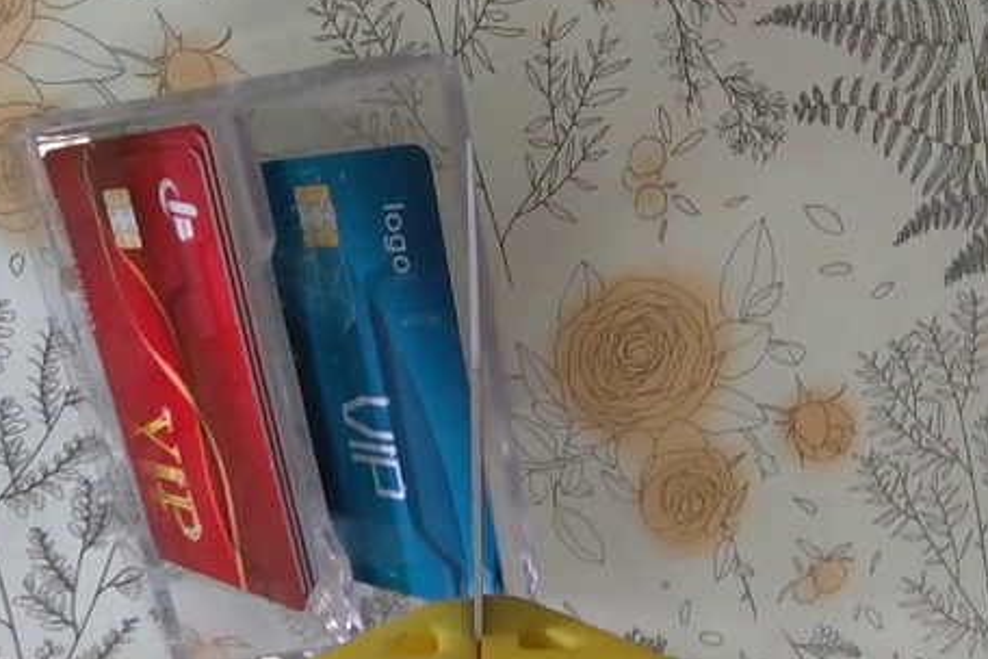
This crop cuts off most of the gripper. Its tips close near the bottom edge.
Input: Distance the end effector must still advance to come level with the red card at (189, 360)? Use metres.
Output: About 0.064 metres.
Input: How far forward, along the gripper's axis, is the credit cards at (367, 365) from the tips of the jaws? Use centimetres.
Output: About 6.0 centimetres.
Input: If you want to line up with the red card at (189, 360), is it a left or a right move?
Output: Left.
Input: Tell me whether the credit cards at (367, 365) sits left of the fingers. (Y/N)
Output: Y.
